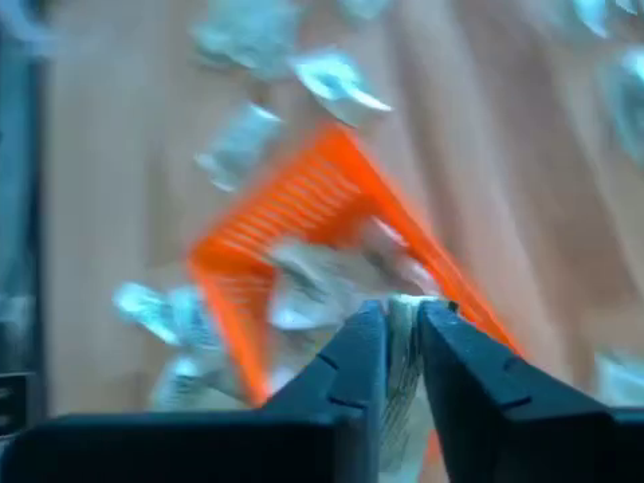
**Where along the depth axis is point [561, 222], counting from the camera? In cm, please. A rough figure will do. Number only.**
22

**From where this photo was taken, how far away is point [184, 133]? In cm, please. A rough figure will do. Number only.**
34

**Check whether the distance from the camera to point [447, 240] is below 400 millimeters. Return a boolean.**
true

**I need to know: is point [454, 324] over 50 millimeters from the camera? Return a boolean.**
true

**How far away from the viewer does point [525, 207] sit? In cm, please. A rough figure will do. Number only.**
23

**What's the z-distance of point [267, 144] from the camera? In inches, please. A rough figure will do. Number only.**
12

